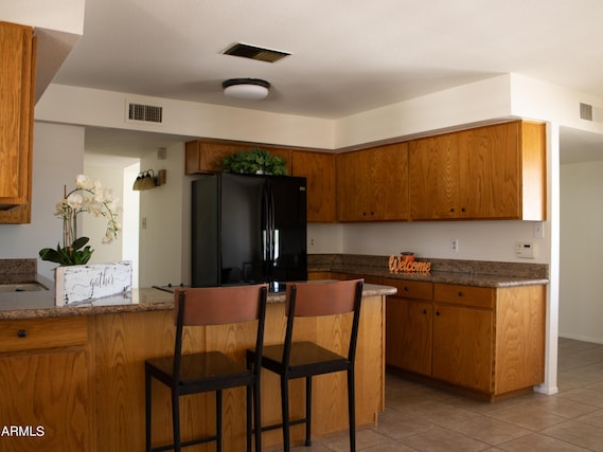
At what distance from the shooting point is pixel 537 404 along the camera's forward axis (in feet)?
12.4

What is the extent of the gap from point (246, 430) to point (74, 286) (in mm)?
1138

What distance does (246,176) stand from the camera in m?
4.58

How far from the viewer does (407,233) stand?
5220 millimetres

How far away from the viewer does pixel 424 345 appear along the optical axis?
13.8 feet

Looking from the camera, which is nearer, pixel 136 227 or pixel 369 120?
pixel 369 120

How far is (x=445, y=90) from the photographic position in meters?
4.27

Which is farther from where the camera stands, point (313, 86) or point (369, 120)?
point (369, 120)

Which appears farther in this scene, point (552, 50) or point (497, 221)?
point (497, 221)

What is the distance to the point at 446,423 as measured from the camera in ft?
11.1

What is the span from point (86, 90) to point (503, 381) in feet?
12.4

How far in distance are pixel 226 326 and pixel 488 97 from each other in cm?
257

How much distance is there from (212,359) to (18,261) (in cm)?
237

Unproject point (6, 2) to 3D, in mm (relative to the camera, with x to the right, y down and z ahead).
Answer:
(-1262, -958, 2352)

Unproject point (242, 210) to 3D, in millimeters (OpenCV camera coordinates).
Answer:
(-492, -132, 4533)

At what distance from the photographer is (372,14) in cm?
284

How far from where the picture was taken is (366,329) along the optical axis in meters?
3.17

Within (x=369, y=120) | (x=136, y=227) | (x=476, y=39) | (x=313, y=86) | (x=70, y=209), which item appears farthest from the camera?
(x=136, y=227)

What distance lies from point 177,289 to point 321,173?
3524mm

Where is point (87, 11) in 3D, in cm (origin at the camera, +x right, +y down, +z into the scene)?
(-109, -110, 280)

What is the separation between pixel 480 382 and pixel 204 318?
2.42 m

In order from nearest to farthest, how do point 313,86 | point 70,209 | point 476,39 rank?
1. point 70,209
2. point 476,39
3. point 313,86

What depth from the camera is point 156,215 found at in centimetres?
591
